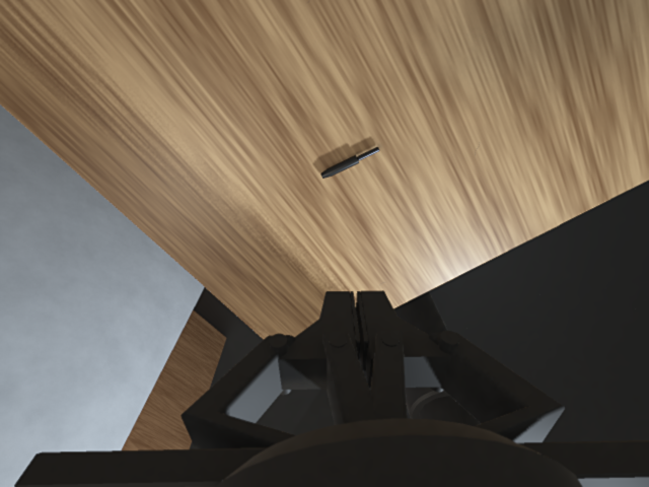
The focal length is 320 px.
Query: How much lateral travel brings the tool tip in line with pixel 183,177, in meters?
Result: Left 0.12 m.
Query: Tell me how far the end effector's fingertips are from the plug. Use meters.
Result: ~0.17 m.
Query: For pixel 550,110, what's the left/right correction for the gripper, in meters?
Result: Right 0.16 m.
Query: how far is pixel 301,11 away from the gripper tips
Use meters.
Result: ~0.20 m.
